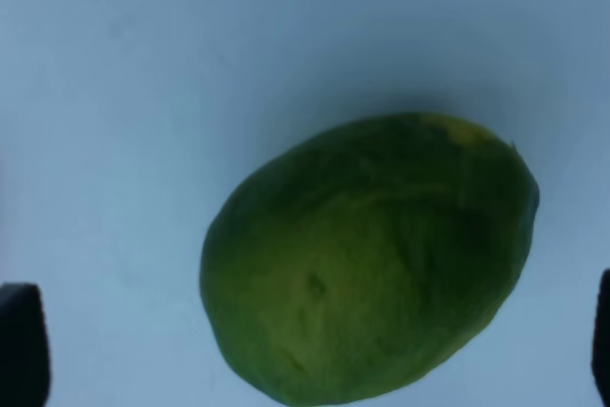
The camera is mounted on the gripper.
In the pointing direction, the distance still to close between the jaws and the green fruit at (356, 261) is 0.020 m.
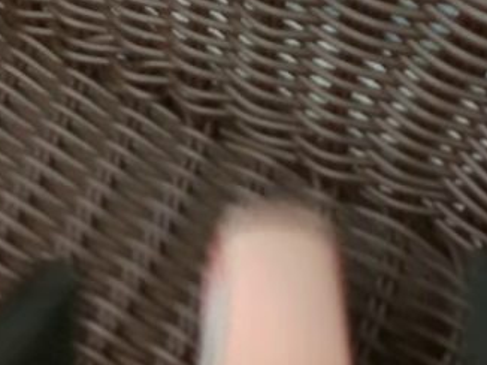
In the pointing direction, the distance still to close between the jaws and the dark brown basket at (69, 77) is 0.141 m.
